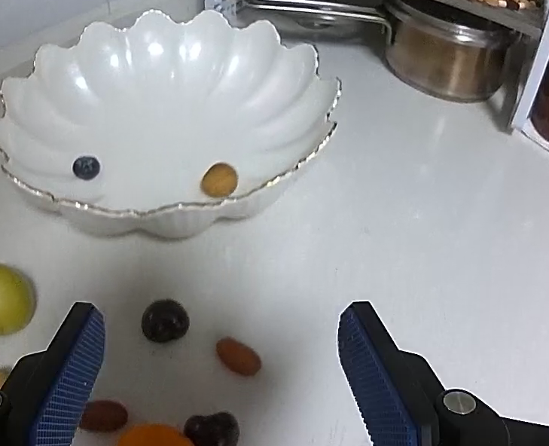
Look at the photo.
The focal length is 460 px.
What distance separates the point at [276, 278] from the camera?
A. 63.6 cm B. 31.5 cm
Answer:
B.
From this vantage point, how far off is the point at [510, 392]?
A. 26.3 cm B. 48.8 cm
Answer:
A.
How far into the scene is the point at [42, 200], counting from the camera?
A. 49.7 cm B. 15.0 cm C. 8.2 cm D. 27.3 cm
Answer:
D.
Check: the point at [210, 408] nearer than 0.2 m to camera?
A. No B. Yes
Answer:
A.
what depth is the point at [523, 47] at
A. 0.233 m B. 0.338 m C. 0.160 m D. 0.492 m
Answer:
D.
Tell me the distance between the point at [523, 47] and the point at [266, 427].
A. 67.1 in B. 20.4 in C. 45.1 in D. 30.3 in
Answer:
B.
